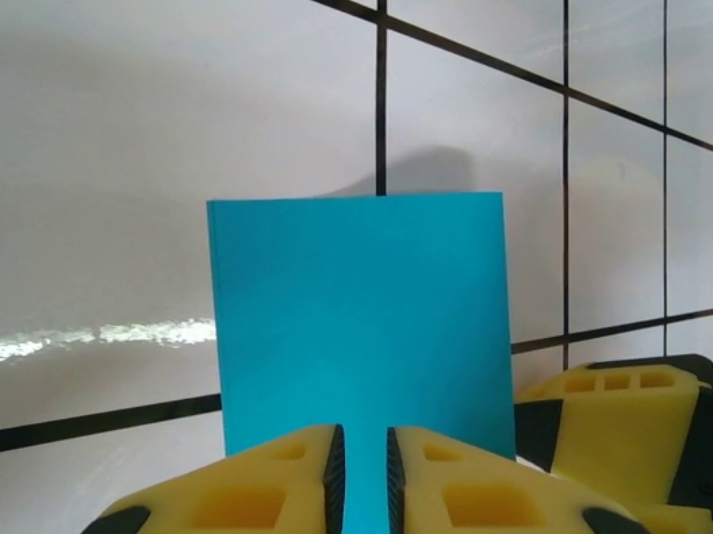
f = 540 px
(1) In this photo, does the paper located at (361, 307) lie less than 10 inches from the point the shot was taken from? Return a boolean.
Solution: true
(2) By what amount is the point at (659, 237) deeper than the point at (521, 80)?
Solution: approx. 3.2 inches
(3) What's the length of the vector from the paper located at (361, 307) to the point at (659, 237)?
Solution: approx. 8.0 inches
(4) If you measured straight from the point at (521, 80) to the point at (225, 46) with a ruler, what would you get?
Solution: approx. 4.6 inches
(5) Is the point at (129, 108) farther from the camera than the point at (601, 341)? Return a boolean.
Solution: false
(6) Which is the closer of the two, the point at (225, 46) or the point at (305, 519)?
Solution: the point at (305, 519)
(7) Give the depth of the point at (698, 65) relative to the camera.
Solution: approx. 12.1 inches
